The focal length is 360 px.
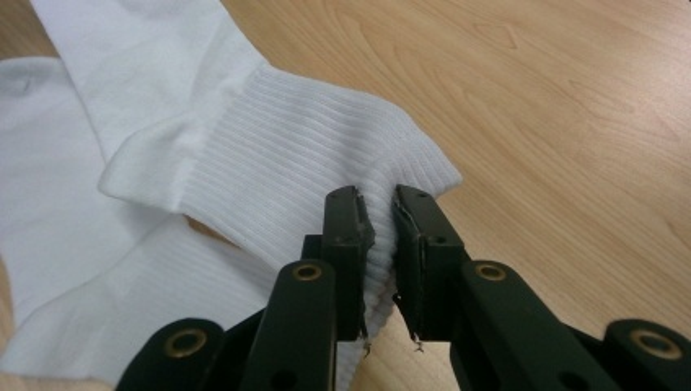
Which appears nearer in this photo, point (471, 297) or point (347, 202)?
point (471, 297)

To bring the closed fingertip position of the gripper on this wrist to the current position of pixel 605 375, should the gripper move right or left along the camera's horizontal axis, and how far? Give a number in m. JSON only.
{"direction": "right", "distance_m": 0.026}

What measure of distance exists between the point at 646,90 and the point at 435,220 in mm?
201

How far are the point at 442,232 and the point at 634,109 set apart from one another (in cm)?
18.9

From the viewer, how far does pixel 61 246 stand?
0.565 ft

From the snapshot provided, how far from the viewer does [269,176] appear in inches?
5.54

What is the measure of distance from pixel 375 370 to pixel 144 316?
0.337ft

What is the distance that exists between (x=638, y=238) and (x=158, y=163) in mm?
223

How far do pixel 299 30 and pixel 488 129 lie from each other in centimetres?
13.7

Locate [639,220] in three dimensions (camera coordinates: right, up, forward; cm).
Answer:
(14.1, -1.2, 16.8)

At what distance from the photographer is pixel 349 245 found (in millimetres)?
76

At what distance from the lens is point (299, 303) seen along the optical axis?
0.061 meters

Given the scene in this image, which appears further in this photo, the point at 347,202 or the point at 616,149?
the point at 616,149

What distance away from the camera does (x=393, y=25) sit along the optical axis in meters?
0.231

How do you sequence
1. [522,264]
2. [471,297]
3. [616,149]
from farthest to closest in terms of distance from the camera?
1. [616,149]
2. [522,264]
3. [471,297]

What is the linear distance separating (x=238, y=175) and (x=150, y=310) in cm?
7.2

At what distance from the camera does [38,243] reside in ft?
0.566

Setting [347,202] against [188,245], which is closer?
[347,202]

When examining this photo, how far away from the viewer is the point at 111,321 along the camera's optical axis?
157 mm

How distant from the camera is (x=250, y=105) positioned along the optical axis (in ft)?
0.542

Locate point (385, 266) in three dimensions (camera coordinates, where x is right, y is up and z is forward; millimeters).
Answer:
(11, -19, 92)

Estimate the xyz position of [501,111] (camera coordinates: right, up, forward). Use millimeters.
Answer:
(88, 47, 198)

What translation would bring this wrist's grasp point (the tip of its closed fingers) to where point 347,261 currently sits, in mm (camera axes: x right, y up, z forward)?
(-8, -8, -37)

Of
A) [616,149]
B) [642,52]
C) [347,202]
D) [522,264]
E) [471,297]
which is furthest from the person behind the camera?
[642,52]

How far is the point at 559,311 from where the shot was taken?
153 millimetres

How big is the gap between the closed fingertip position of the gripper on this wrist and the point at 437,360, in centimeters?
7.8

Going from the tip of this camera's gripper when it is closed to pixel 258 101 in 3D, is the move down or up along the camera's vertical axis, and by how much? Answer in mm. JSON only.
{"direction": "up", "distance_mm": 50}
